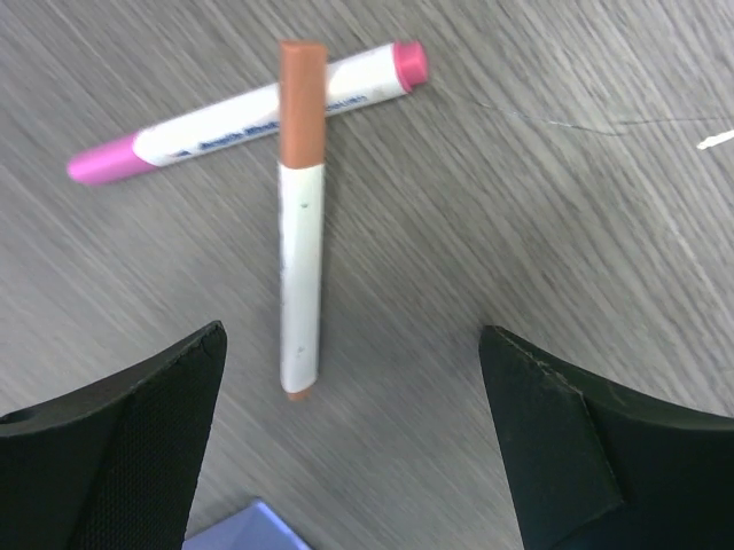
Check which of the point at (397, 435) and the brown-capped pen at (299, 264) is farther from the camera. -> I think the point at (397, 435).
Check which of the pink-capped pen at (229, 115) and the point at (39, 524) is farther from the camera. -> I think the pink-capped pen at (229, 115).
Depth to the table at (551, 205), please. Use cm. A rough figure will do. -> 13 centimeters from the camera.
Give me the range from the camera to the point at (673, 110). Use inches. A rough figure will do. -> 5 inches.
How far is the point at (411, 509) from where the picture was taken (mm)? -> 194 millimeters.
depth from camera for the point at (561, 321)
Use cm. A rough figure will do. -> 14 centimeters from the camera.
